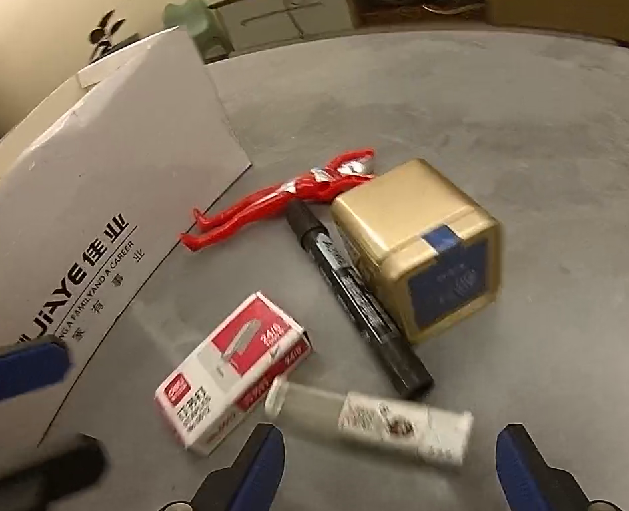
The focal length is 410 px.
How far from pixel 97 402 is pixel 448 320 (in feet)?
0.651

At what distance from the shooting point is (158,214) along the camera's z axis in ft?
0.884

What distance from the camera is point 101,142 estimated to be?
0.722 ft

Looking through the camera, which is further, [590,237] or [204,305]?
[204,305]

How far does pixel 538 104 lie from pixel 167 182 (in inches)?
10.51

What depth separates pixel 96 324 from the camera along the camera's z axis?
0.244m

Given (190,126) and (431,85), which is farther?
(431,85)

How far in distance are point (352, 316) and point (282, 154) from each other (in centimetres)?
16.7

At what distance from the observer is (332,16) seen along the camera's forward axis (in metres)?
1.374

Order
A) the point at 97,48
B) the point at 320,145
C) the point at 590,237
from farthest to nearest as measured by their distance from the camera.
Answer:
1. the point at 97,48
2. the point at 320,145
3. the point at 590,237

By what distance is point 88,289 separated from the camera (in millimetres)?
237

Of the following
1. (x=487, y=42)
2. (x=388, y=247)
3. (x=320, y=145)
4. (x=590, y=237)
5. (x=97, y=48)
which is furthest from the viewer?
(x=97, y=48)

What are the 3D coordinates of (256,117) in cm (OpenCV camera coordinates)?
(-5.7, -12.9, 36.8)

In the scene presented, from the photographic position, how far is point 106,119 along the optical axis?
218 millimetres

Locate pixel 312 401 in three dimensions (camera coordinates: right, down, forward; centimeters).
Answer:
(-0.2, 5.9, 16.0)

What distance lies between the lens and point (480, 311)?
0.535ft

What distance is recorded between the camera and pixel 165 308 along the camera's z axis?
23.4 cm

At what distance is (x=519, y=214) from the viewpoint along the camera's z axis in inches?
7.56

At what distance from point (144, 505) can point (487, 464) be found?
0.502 feet

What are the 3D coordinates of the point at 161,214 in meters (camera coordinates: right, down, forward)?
(-0.106, -0.031, 0.272)

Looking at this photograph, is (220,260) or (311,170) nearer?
(220,260)

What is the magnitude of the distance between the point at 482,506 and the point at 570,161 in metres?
0.198

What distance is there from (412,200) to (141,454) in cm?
17.1
